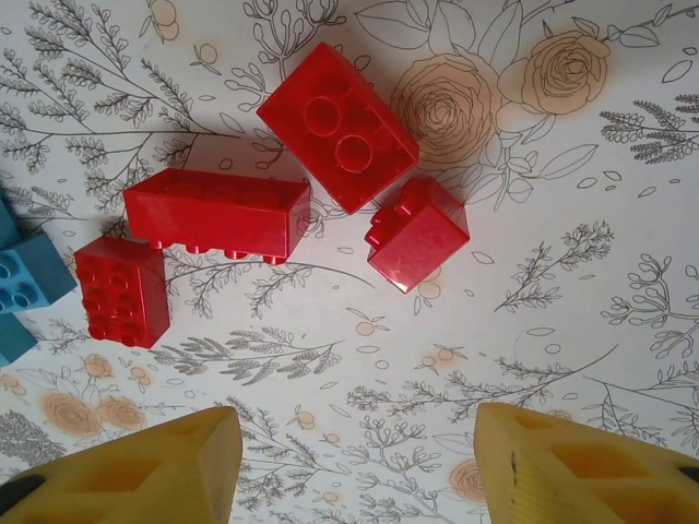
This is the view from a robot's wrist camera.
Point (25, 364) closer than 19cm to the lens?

No.

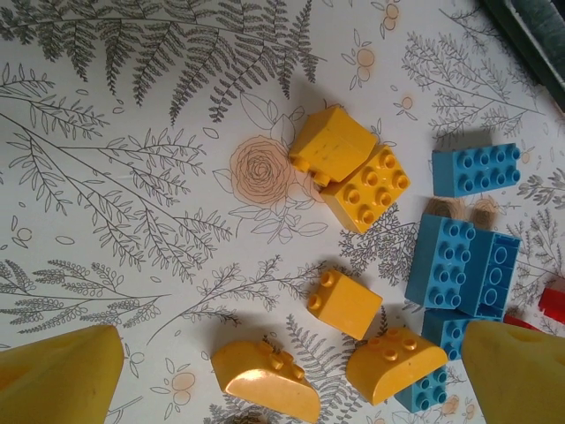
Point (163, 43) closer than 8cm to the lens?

No.

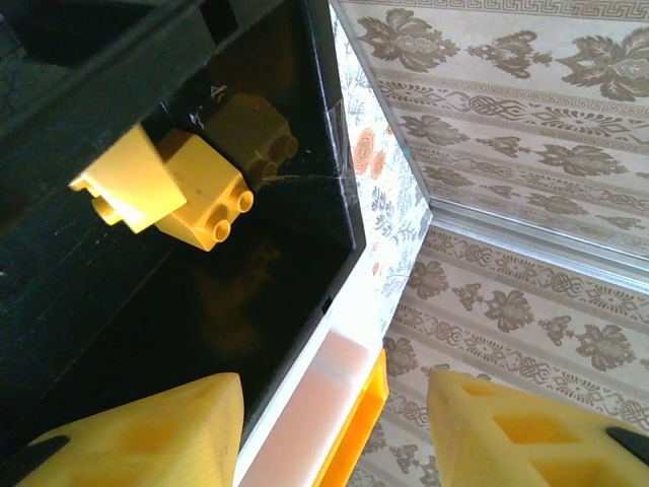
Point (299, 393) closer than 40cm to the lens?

Yes.

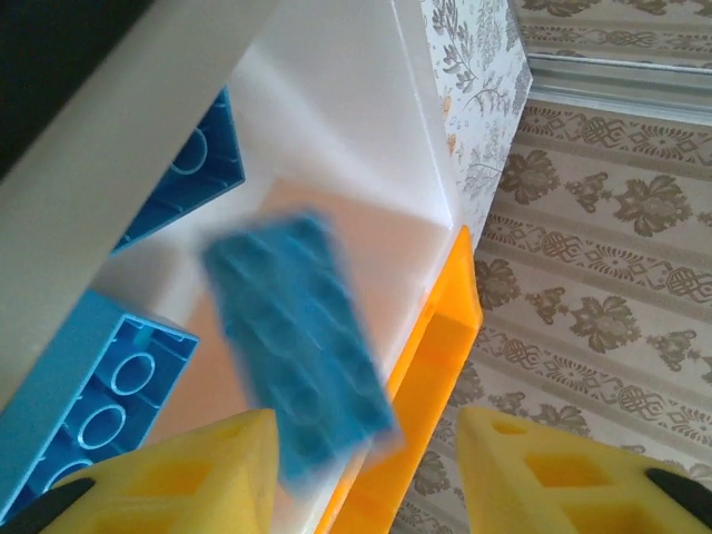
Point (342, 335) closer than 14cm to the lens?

Yes.

